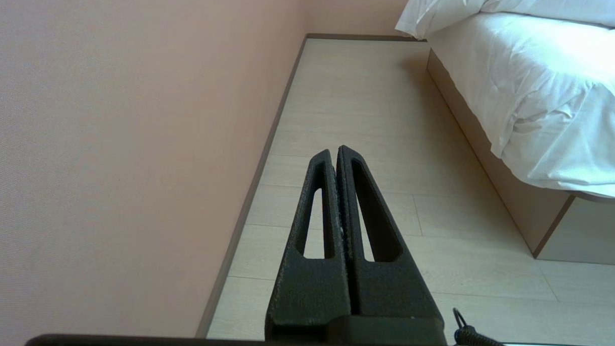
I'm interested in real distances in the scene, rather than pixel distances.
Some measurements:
What's the straight distance from the spot at (201, 200) over to the spot at (129, 208)?
=> The distance is about 25.9 cm.
What's the straight distance from the spot at (441, 25) over to the spot at (438, 141)?
=> The distance is about 48.6 cm.
What's the straight distance from the spot at (203, 85) over to the spot at (419, 57)?
=> The distance is about 197.3 cm.
camera to the spot at (419, 57) distance pls
=> About 226.5 cm.
i need the depth for the spot at (203, 85)
=> Depth: 67.8 cm.
